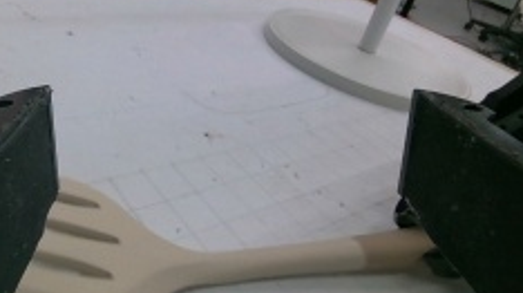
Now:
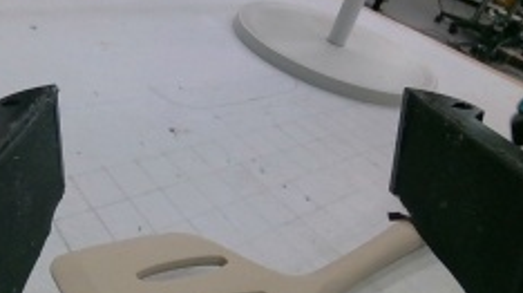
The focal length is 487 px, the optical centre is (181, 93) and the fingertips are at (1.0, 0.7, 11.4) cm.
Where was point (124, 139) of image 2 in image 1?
[160, 143]
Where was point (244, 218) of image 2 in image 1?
[280, 222]
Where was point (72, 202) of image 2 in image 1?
[112, 203]
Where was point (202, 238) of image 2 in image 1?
[239, 241]
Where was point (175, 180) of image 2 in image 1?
[211, 183]
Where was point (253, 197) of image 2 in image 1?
[288, 202]
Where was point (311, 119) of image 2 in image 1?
[344, 126]
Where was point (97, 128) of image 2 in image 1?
[133, 132]
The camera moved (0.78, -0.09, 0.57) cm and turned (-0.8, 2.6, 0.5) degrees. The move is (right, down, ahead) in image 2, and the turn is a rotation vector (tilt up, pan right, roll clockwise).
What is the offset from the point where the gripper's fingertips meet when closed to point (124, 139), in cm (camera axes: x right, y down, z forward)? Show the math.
In image 1: (160, 143)
Lens distortion: small
With the camera's turn undone = (160, 143) rotated by (0.8, -2.6, -0.5) degrees = (138, 137)
Parallax in x = 138 - 124 = 14 px
Pixels from centre = 138 - 181 = -43 px
Depth = (focal length * move right - pixels from centre * move ahead) / parallax = (487 * 0.78 - (-43) * 0.57) / 14 = (379.86 - (-24.51)) / 14 = 404.37 / 14 = 28.9 cm
Right of the camera = (x - centre x) * depth / focal length = (124 - 181) * 28.9 / 487 = -3.4 cm
Down from the camera = (y - centre y) * depth / focal length = (139 - 93) * 28.9 / 487 = 2.7 cm
Offset = (right, down, depth) - fingertips = (-3.4, 2.7, 28.9) - (1.0, 0.7, 11.4) = (-4.4, 2.0, 17.5) cm
Between the fingers? no
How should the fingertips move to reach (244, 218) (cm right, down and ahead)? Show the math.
In image 1: (280, 222)
Lens distortion: small
With the camera's turn undone = (280, 222) rotated by (0.8, -2.6, -0.5) degrees = (258, 213)
Parallax in x = 258 - 244 = 14 px
Pixels from centre = 258 - 181 = 77 px
Depth = (focal length * move right - pixels from centre * move ahead) / parallax = (487 * 0.78 - 77 * 0.57) / 14 = (379.86 - 43.89) / 14 = 335.97 / 14 = 24.0 cm
Right of the camera = (x - centre x) * depth / focal length = (244 - 181) * 24.0 / 487 = 3.1 cm
Down from the camera = (y - centre y) * depth / focal length = (218 - 93) * 24.0 / 487 = 6.2 cm
Offset = (right, down, depth) - fingertips = (3.1, 6.2, 24.0) - (1.0, 0.7, 11.4) = (2.1, 5.5, 12.6) cm
Between the fingers? no
